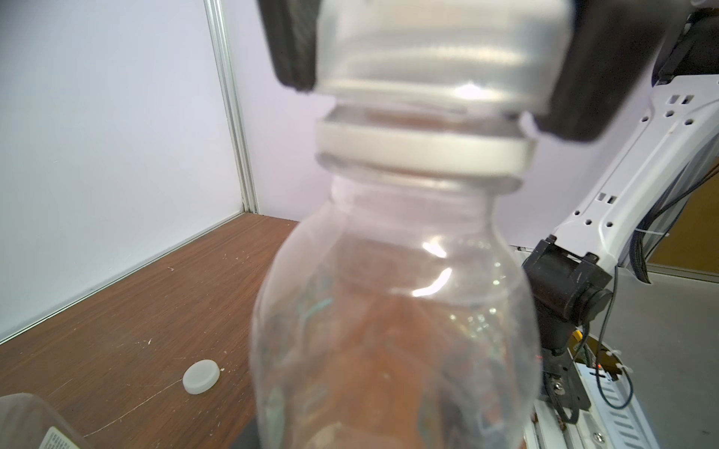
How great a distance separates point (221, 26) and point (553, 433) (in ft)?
2.985

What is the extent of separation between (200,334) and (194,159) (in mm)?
425

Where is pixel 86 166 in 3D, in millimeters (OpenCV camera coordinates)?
(-478, -129, 438)

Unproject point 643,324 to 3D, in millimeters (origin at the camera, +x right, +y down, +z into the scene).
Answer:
(481, 126, 423)

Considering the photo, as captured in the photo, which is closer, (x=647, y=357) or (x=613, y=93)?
(x=613, y=93)

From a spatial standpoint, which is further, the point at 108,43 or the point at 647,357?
the point at 108,43

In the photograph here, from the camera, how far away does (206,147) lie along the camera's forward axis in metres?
0.636

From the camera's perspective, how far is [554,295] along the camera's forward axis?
1.018 feet

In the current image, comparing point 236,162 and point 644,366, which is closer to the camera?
point 644,366

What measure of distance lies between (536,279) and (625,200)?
122 mm

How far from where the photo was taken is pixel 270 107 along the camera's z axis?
637 millimetres

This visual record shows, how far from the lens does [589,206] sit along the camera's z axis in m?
0.300

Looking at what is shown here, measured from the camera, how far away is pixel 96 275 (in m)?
0.483

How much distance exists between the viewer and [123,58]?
452mm

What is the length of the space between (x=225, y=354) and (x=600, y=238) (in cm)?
49.5

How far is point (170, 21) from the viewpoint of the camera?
508mm

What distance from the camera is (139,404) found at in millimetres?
297

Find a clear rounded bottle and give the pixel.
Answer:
(393, 331)
